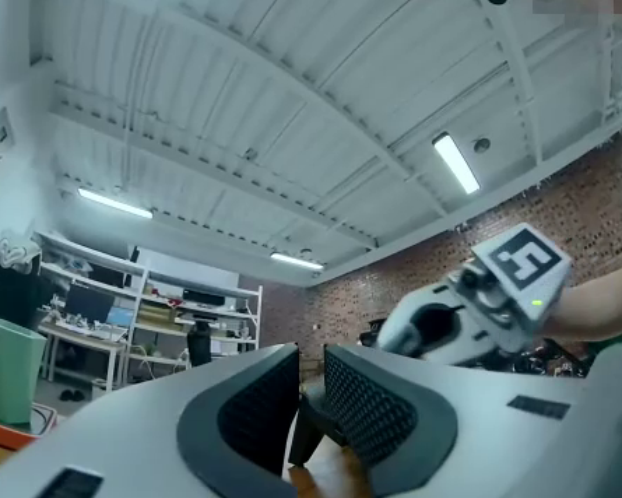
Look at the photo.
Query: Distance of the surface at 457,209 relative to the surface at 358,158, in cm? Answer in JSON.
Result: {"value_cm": 221.8}
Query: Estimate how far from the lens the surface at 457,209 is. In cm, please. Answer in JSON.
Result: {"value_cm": 323.0}
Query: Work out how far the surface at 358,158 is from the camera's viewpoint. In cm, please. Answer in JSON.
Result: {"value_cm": 241.3}
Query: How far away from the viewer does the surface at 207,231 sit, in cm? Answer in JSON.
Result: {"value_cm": 362.5}
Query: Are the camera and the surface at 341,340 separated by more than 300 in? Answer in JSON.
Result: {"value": false}
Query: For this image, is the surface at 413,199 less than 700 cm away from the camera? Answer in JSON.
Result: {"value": true}
